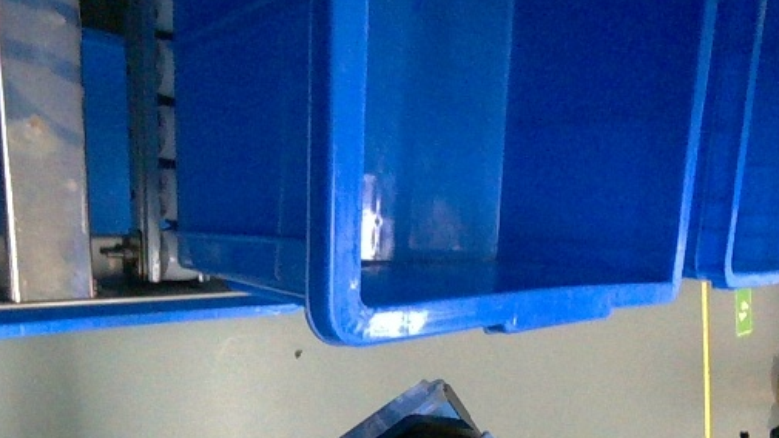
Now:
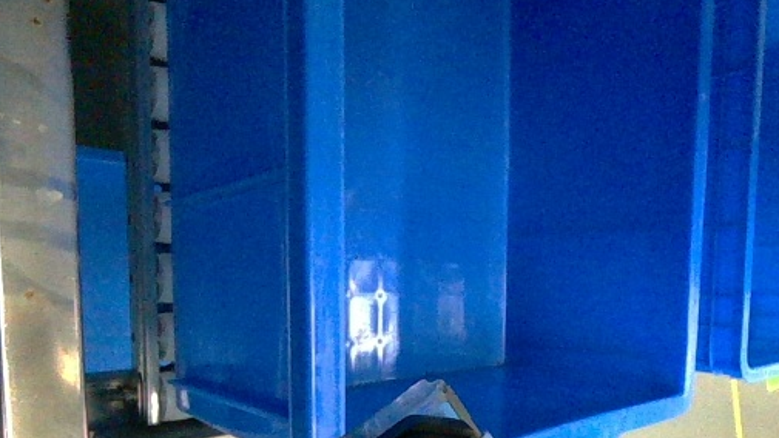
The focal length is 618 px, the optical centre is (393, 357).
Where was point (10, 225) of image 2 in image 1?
[11, 45]
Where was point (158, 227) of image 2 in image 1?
[159, 77]
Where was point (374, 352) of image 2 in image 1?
[372, 231]
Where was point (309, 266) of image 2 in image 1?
[332, 71]
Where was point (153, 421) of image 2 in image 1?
[154, 278]
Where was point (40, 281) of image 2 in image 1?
[44, 109]
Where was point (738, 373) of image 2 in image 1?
[721, 277]
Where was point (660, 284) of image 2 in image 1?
[656, 173]
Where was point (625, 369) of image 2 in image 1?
[617, 259]
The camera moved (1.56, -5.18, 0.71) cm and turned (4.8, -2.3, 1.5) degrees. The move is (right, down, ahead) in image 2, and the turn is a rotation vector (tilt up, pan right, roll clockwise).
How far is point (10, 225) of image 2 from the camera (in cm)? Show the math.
Match in image 1: (11, 45)
Lens distortion: small
With the camera's turn undone = (11, 45) rotated by (-4.8, 2.3, -1.5) degrees = (51, 123)
Shift in y = 123 - 225 = -102 px
Pixels from centre = 123 - 357 = -234 px
Depth = (focal length * move down - pixels from centre * move ahead) / shift = (618 * (-5.18) - (-234) * 0.71) / (-102) = (-3201.24 - (-166.14)) / (-102) = -3035.1 / (-102) = 29.8 cm
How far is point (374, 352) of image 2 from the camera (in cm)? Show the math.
Match in image 1: (372, 231)
Lens distortion: small
With the camera's turn undone = (372, 231) rotated by (-4.8, 2.3, -1.5) degrees = (394, 284)
Shift in y = 284 - 352 = -68 px
Pixels from centre = 284 - 357 = -73 px
Depth = (focal length * move down - pixels from centre * move ahead) / shift = (618 * (-5.18) - (-73) * 0.71) / (-68) = (-3201.24 - (-51.83)) / (-68) = -3149.41 / (-68) = 46.3 cm
